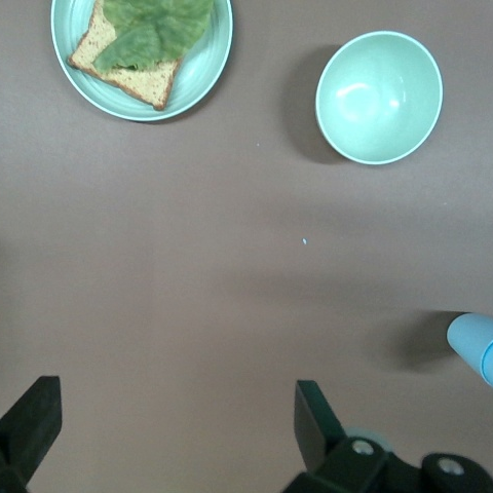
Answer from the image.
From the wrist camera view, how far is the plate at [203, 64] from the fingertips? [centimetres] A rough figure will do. 40 centimetres
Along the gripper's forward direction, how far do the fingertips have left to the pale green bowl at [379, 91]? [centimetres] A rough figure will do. 31 centimetres
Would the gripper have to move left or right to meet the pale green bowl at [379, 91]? right
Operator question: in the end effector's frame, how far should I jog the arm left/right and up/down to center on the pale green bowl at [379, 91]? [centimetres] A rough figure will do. right: 21 centimetres / up: 22 centimetres
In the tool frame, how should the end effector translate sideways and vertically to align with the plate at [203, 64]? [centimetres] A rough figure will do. right: 1 centimetre / up: 25 centimetres
